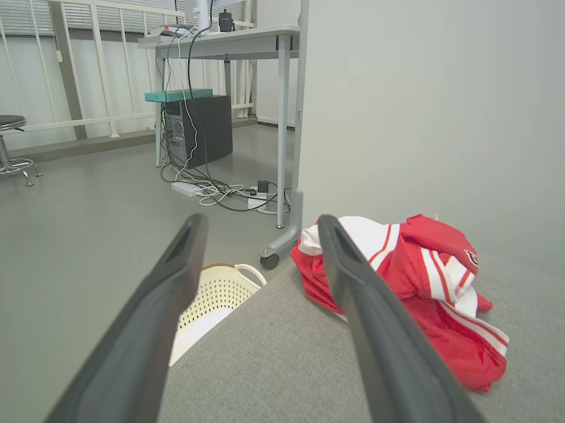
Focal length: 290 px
(1) camera to the spot at [339, 183] distance pls
Solution: Measured from the camera, the spot at [339, 183] is 0.91 m away.
(2) camera to the spot at [102, 68] distance pls
Solution: Measured from the camera, the spot at [102, 68] is 2.17 m away.
(3) camera to the spot at [55, 56] distance pls
Solution: Measured from the camera, the spot at [55, 56] is 1.95 m away.
(4) camera to the spot at [2, 225] distance pls
Solution: Measured from the camera, the spot at [2, 225] is 1.25 m away.
(5) camera to the spot at [273, 133] distance pls
Solution: Measured from the camera, the spot at [273, 133] is 2.93 m away.
(6) camera to the spot at [149, 216] distance pls
Solution: Measured from the camera, the spot at [149, 216] is 1.34 m away.
(7) Does the spot at [230, 343] fall at a range of less than 0.6 m from the camera? (yes/no)
Solution: Yes
(8) How far are the spot at [273, 133] and the spot at [102, 68] from each other?
Solution: Straight-line distance, the spot at [273, 133] to the spot at [102, 68]: 1.59 m.
